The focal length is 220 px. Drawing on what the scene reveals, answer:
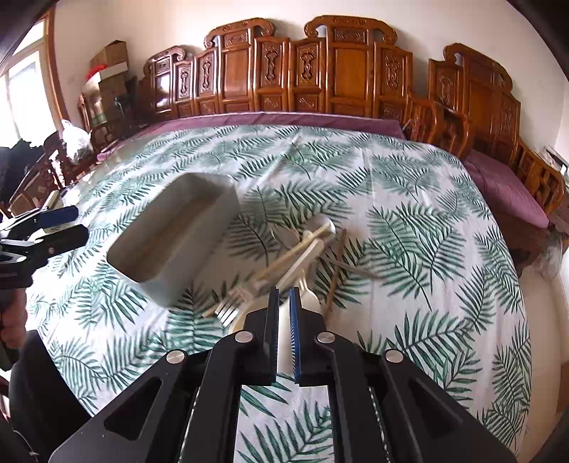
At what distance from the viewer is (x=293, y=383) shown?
0.173 m

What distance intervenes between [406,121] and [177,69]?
160.3 centimetres

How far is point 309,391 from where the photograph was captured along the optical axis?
0.167m

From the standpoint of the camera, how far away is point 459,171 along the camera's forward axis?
1.385ft

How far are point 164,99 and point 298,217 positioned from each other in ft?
5.791

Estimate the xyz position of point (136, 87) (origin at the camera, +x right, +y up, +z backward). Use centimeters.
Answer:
(-133.8, 139.3, -127.9)

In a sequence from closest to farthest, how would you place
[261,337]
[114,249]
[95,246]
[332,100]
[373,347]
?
[261,337], [373,347], [114,249], [95,246], [332,100]

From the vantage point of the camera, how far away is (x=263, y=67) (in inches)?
39.86

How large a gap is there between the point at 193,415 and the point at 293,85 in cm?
136.4

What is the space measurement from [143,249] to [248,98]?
48.93 inches

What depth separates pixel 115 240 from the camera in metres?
0.241

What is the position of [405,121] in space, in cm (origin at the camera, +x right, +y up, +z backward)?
(64.4, 62.2, -89.4)

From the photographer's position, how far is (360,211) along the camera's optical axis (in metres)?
0.328

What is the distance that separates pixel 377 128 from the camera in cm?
87.8

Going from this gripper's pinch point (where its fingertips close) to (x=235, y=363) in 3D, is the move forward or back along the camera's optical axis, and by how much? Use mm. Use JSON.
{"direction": "back", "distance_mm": 63}

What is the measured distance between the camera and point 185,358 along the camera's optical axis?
6.3 centimetres

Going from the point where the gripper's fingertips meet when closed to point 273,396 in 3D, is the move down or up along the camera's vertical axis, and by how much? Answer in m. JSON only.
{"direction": "down", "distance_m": 0.108}

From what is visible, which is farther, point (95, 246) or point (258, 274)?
point (95, 246)

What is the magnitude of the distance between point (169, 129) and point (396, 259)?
58.20 inches

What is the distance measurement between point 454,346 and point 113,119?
2.153 m

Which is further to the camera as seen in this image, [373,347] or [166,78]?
[166,78]

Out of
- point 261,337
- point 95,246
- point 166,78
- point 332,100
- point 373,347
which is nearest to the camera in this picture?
point 261,337

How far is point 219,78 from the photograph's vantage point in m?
1.115

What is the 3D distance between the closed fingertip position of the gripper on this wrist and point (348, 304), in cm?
12.4

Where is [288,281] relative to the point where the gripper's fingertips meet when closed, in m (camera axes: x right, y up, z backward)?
(0.005, -0.008, -0.111)

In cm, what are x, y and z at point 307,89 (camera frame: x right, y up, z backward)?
(13.6, 85.3, -102.5)
